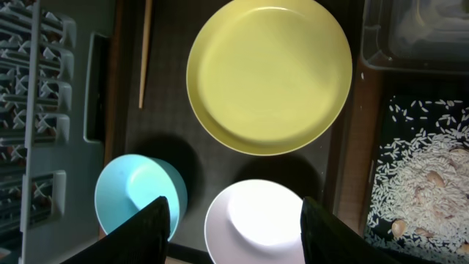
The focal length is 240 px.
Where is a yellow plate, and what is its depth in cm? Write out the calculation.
Position in the image: (269, 64)
Endpoints: (187, 77), (351, 77)
Span in the image = 351 - 187 = 164 px
Actual span ≈ 18.5 cm
Distance = focal length · actual span / span in the image = 240 · 18.5 / 164 = 27.1 cm
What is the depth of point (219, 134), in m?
0.288
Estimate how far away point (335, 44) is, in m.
0.251
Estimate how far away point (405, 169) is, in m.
0.247
